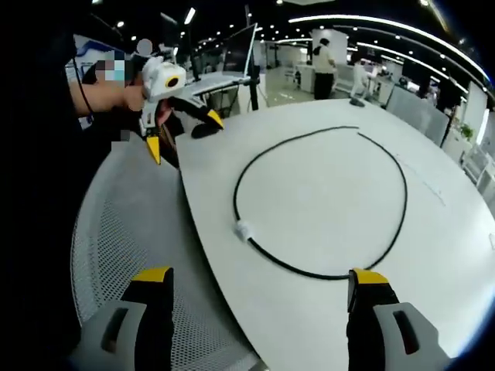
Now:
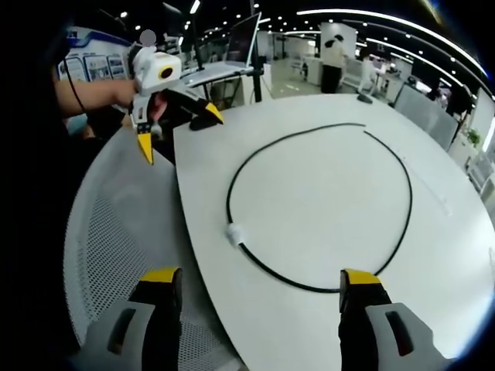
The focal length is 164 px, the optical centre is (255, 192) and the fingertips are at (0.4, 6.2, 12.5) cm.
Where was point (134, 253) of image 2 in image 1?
[144, 249]
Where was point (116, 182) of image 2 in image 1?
[125, 183]
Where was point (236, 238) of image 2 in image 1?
[245, 234]
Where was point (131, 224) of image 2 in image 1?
[140, 224]
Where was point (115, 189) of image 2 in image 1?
[124, 190]
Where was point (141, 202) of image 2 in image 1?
[149, 203]
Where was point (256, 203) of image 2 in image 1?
[261, 201]
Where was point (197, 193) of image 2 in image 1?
[204, 194]
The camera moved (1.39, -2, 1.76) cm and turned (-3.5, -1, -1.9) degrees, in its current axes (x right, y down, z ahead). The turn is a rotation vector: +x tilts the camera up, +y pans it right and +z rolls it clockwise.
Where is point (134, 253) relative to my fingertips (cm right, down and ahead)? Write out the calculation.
Same point in image 1: (144, 249)
Lens distortion: too large to triangulate
Estimated depth: about 16.8 cm
Right of the camera: about -16.7 cm
Down from the camera: about 8.4 cm
Offset = (right, down, depth) - fingertips = (-16.7, 8.4, 16.8) - (0.4, 6.2, 12.5) = (-17.1, 2.2, 4.3) cm
Would closing now pinch that exact spot? no
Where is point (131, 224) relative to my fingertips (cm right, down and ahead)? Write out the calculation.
Same point in image 1: (140, 224)
Lens distortion: too large to triangulate
Estimated depth: about 19.1 cm
Right of the camera: about -18.6 cm
Down from the camera: about 4.9 cm
Offset = (right, down, depth) - fingertips = (-18.6, 4.9, 19.1) - (0.4, 6.2, 12.5) = (-19.0, -1.3, 6.6) cm
Would closing now pinch that exact spot? no
